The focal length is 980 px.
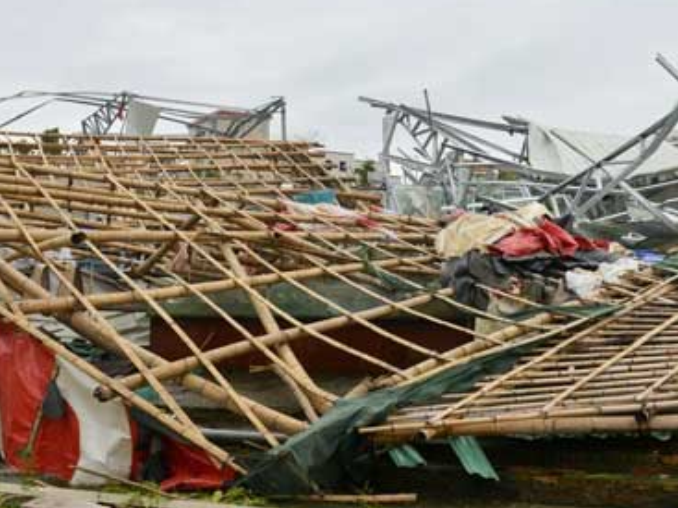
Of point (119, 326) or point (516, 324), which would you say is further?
point (119, 326)

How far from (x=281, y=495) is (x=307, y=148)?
745 centimetres

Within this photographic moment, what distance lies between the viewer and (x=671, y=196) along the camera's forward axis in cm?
1383

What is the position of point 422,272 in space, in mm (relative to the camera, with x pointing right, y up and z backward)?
(633, -143, -7508)

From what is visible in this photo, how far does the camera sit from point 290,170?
432 inches

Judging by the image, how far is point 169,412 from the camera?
16.9 feet

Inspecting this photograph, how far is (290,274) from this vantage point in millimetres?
6542

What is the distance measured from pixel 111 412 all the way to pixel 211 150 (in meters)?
5.95

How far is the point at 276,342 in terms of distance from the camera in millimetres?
5685

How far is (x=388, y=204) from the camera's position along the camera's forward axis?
1367 cm

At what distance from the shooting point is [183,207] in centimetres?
719

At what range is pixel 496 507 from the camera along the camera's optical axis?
15.3ft

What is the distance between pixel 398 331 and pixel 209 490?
91.3 inches

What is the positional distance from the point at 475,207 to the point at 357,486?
354 inches

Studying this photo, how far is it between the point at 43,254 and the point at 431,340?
270cm

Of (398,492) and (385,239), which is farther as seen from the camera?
(385,239)

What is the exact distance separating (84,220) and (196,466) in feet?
11.1

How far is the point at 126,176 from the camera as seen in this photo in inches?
347

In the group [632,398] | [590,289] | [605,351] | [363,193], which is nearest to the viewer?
[632,398]

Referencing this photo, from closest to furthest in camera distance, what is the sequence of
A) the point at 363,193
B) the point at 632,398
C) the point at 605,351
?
the point at 632,398 → the point at 605,351 → the point at 363,193

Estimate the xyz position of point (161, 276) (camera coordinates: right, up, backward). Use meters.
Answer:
(-1.41, -0.18, -7.67)

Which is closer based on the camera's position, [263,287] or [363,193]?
[263,287]

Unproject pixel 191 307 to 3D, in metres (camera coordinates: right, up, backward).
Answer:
(-1.07, -0.39, -7.03)
